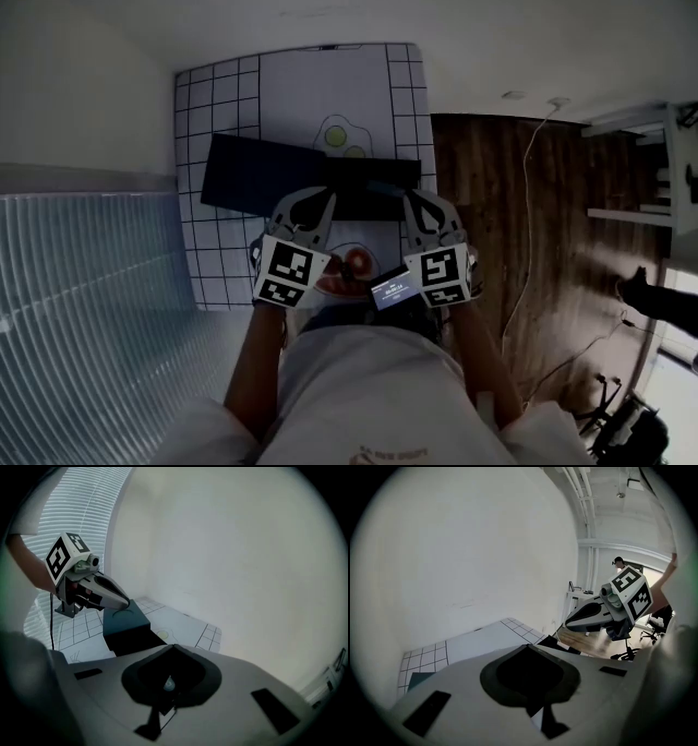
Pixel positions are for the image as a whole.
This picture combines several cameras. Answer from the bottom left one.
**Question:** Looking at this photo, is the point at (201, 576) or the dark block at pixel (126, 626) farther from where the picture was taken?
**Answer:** point at (201, 576)

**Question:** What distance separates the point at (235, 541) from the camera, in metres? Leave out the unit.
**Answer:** 0.257

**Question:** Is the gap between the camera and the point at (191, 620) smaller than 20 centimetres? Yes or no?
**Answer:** no

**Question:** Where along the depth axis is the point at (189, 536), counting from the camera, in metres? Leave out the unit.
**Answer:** 0.357

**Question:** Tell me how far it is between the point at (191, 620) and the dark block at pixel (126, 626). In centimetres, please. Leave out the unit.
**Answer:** 31.1

